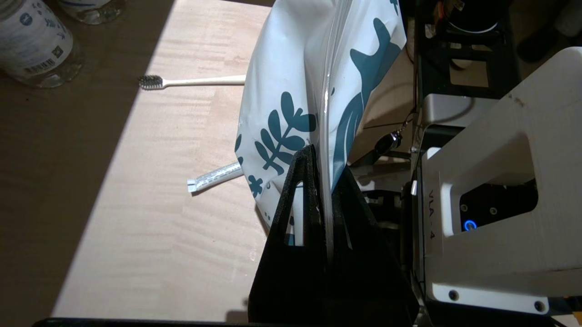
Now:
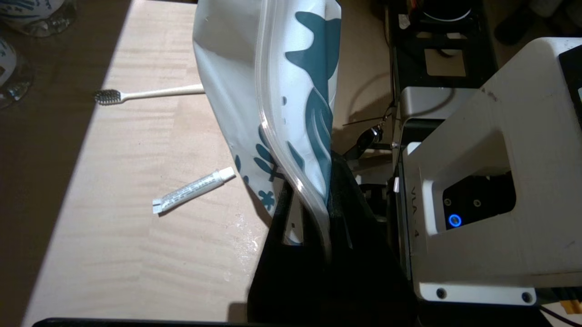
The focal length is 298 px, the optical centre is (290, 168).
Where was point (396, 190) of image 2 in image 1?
[413, 193]
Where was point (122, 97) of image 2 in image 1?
[164, 83]
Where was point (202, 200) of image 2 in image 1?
[233, 183]
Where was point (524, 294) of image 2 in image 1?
[536, 303]
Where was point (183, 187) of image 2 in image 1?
[217, 170]
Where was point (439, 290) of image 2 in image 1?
[451, 292]
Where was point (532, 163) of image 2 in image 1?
[556, 164]
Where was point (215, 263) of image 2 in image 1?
[242, 243]
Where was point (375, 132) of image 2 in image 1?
[395, 138]
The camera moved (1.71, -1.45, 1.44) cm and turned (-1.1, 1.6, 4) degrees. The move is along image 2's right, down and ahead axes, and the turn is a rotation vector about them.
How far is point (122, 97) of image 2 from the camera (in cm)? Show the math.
Match in image 1: (164, 83)
Lens distortion: small
Without the rotation = (164, 83) rotated by (1.1, -1.6, -4) degrees = (147, 85)
Parallax in x = 147 - 122 = 25 px
Pixels from centre = 147 - 290 = -143 px
Depth = (focal length * move right - pixels from centre * move ahead) / parallax = (298 * 1.71 - (-143) * 1.44) / 25 = (509.58 - (-205.92)) / 25 = 715.5 / 25 = 28.6 cm
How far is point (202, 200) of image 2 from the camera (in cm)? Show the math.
Match in image 1: (233, 183)
Lens distortion: small
Without the rotation = (233, 183) rotated by (1.1, -1.6, -4) degrees = (225, 182)
Parallax in x = 225 - 202 = 23 px
Pixels from centre = 225 - 290 = -65 px
Depth = (focal length * move right - pixels from centre * move ahead) / parallax = (298 * 1.71 - (-65) * 1.44) / 23 = (509.58 - (-93.6)) / 23 = 603.18 / 23 = 26.2 cm
